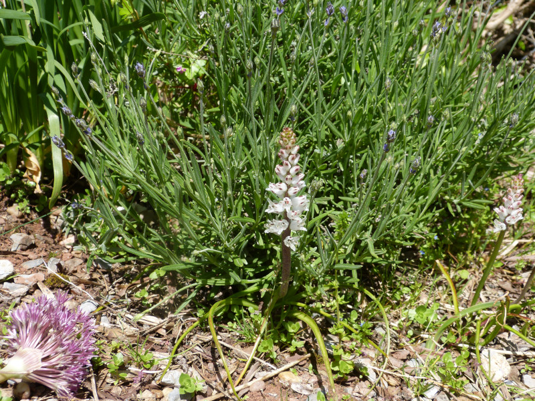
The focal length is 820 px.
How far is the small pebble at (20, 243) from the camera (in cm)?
88.0
